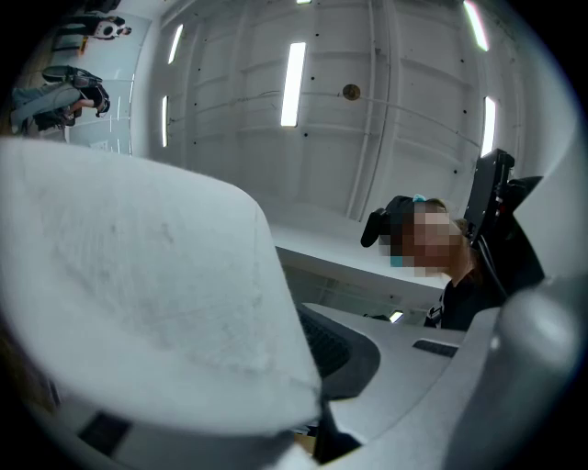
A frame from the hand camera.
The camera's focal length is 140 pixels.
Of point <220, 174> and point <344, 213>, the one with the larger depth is point <220, 174>.
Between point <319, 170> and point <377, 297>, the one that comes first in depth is point <319, 170>.
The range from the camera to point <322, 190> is 2.36 m.
